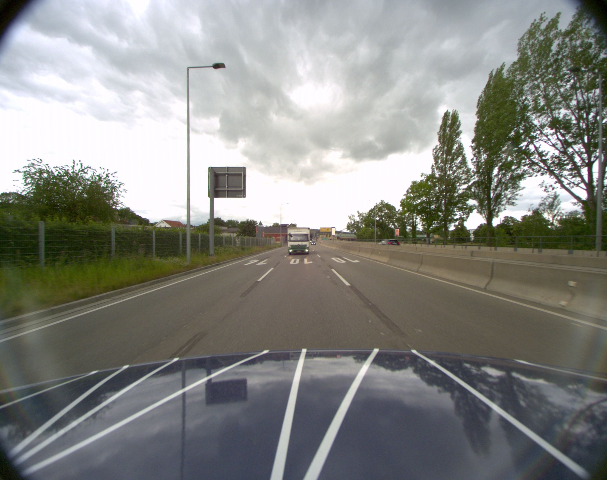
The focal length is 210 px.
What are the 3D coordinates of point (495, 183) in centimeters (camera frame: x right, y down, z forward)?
(2063, -638, 2299)

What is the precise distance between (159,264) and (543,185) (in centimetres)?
3156

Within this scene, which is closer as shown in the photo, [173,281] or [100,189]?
[173,281]

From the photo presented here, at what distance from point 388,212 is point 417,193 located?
29.0 meters

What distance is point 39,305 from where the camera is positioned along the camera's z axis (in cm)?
500

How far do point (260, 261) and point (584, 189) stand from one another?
2596 cm

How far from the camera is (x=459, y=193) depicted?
98.3ft

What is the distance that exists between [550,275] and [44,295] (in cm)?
1211

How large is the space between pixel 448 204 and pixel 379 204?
97.9ft

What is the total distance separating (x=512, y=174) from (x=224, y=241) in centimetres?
3039

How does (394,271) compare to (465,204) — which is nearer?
(394,271)

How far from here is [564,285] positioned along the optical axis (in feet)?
14.1

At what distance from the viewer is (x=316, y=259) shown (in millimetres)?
17491

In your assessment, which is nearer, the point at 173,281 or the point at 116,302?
the point at 116,302

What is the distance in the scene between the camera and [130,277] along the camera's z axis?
7566 millimetres

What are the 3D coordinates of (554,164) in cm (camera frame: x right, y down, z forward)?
(2014, -626, 1722)

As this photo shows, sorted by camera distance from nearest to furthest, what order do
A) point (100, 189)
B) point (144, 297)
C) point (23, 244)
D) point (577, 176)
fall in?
1. point (144, 297)
2. point (23, 244)
3. point (577, 176)
4. point (100, 189)

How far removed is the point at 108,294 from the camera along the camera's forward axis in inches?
251

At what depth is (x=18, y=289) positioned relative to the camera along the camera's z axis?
5.50 m

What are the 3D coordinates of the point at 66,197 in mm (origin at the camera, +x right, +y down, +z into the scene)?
(-27549, -5119, 24607)

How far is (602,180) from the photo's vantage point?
604 inches

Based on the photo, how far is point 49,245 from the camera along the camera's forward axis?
7276 mm

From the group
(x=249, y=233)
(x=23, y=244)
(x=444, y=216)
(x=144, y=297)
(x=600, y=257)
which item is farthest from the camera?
(x=249, y=233)
